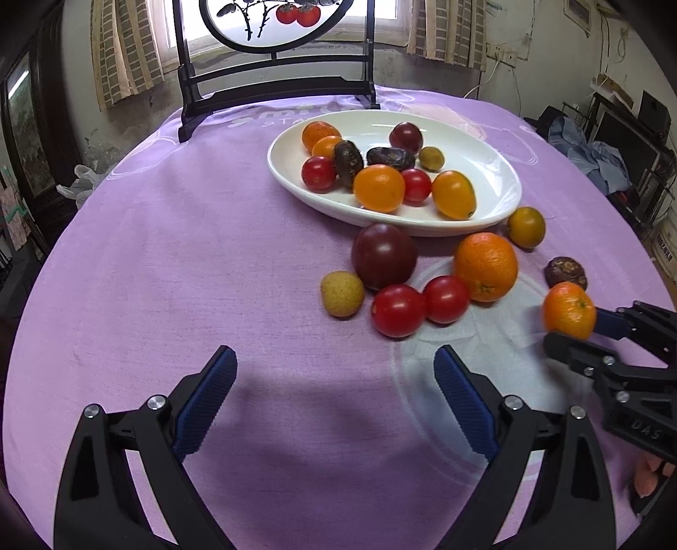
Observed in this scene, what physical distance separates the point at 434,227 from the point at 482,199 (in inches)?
4.48

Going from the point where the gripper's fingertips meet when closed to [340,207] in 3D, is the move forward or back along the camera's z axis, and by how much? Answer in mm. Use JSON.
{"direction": "forward", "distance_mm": 29}

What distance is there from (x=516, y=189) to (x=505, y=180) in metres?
0.033

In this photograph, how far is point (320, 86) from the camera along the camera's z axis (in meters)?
0.381

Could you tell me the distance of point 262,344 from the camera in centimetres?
14.1

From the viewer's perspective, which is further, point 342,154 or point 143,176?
point 143,176

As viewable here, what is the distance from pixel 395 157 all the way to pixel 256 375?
211 millimetres

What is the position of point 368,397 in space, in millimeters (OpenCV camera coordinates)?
(17, 61, 123)

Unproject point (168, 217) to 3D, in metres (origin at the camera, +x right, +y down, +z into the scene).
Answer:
(-0.161, -0.059, 0.210)

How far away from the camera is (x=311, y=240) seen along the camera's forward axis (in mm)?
190

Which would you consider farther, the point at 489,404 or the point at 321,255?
the point at 321,255

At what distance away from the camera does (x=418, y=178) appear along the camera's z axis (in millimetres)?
191

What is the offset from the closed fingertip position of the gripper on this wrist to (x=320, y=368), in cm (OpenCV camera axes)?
(-0.8, 1.3, 0.2)

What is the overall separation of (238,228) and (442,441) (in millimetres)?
204

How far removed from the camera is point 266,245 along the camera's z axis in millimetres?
187

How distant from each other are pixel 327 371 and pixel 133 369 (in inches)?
5.01

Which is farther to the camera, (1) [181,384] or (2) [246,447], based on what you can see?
(2) [246,447]

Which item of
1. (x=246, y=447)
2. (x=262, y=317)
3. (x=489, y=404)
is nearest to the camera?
(x=489, y=404)

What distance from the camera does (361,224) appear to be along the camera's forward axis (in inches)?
6.65

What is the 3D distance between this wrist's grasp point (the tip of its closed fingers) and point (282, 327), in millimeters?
36

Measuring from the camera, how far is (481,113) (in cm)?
41.9

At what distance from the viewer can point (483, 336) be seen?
0.466 ft

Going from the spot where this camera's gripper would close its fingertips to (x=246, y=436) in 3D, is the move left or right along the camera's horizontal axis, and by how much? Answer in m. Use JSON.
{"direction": "left", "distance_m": 0.044}

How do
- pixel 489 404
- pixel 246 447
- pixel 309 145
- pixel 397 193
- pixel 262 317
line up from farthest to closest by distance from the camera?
pixel 309 145
pixel 397 193
pixel 262 317
pixel 246 447
pixel 489 404

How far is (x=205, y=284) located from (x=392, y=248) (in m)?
0.126

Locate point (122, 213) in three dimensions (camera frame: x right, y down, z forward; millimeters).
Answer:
(-240, -73, 215)

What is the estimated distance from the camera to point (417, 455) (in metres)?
0.102
